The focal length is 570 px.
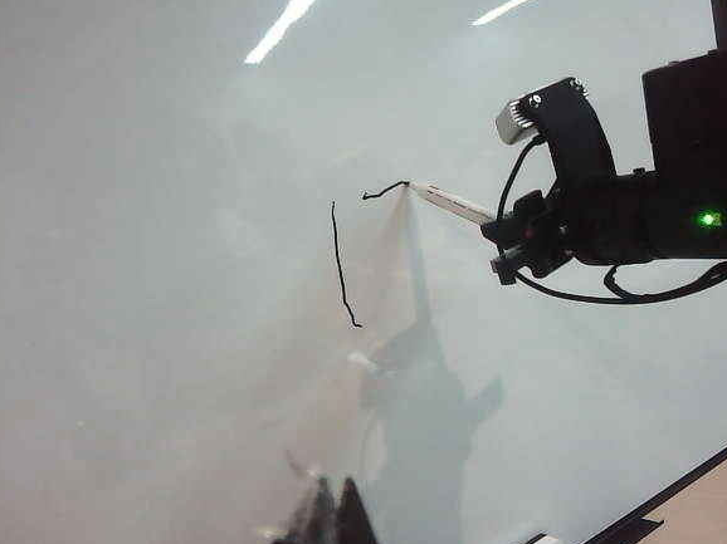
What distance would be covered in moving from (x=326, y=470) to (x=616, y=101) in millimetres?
519

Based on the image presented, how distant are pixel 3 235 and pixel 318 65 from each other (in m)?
0.28

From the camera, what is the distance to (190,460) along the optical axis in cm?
48.0

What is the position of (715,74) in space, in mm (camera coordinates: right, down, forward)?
(175, -99, 278)

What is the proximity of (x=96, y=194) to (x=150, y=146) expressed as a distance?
5.4cm

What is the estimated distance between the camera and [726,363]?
0.77m

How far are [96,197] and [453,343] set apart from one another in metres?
0.35

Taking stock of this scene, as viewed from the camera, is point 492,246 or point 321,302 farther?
point 492,246

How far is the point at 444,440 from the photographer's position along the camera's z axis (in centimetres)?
58.2

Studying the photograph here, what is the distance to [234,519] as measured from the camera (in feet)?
1.63

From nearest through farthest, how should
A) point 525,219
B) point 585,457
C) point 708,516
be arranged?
1. point 525,219
2. point 585,457
3. point 708,516

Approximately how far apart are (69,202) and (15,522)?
239 mm

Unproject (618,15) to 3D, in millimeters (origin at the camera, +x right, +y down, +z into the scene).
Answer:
(292, -295, 646)

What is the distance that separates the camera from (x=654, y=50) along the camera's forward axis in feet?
2.22

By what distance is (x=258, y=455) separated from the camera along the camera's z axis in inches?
19.80

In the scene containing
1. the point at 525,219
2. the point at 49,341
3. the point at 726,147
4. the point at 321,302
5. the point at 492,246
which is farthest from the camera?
the point at 492,246

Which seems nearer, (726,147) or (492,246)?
(726,147)

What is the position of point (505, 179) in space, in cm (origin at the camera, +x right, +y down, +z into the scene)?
(14.9, -9.8, 59.3)

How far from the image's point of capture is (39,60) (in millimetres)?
416

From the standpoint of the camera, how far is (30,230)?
1.390ft

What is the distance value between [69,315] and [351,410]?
0.819 feet

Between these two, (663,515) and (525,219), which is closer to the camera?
(525,219)

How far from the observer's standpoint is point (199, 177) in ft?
1.53
